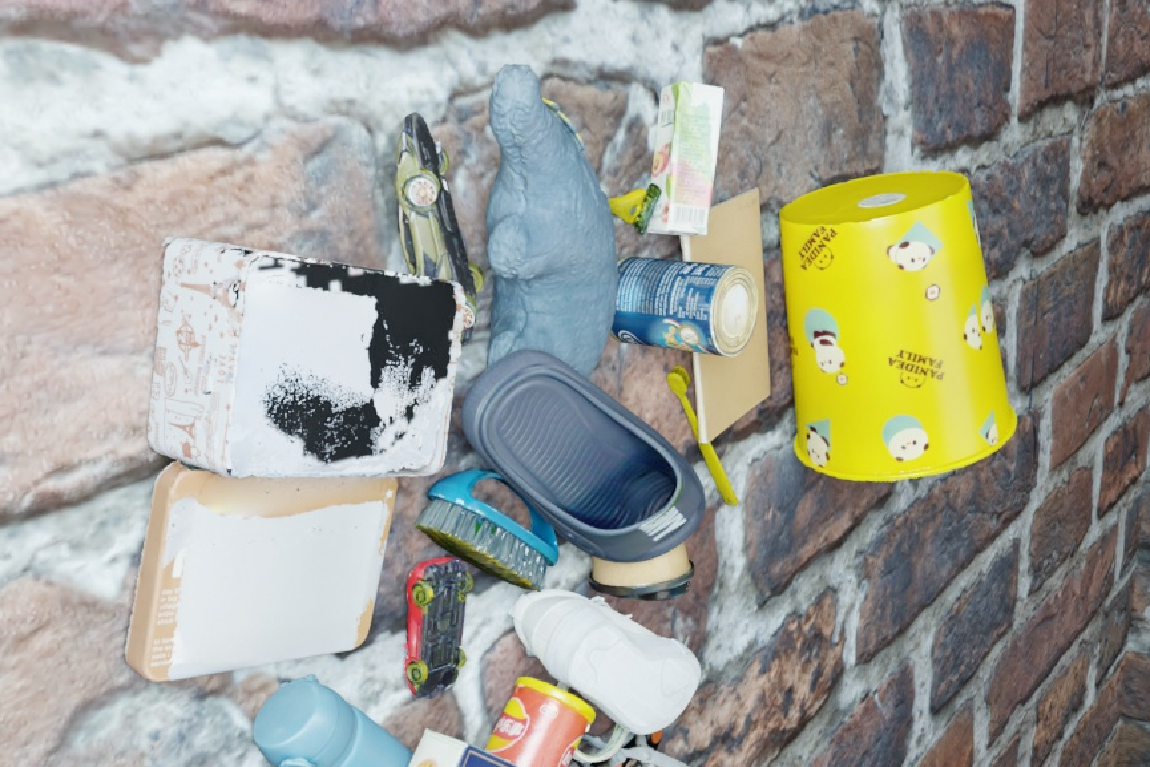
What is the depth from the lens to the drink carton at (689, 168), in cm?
102.4
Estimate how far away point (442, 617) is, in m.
0.885
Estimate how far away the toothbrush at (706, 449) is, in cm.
117.5
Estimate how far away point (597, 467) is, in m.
0.854
